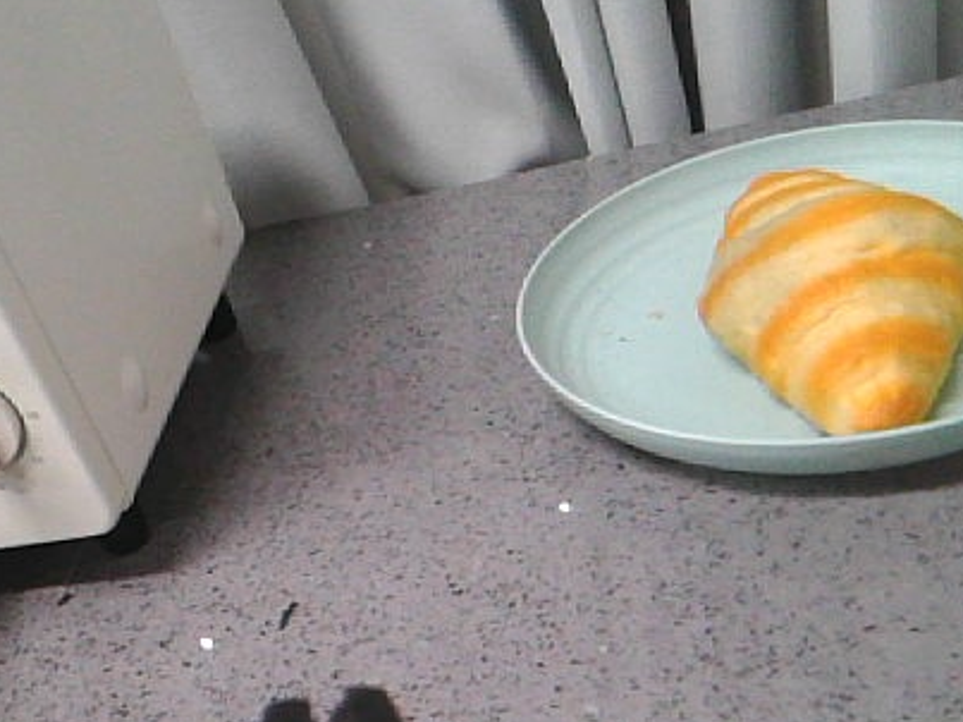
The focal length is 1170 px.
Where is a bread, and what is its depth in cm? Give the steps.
Location: (842, 283)
Endpoints: (713, 265), (962, 341)
Span in pixels = √((962 - 713)² + (341 - 265)²) = 260 px
Real span ≈ 7.6 cm
Distance from the camera = focal length × real span / span in pixels = 1170 × 7.6 / 260 = 34.2 cm
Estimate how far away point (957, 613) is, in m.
0.29
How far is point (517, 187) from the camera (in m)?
0.56
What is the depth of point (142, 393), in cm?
40.6
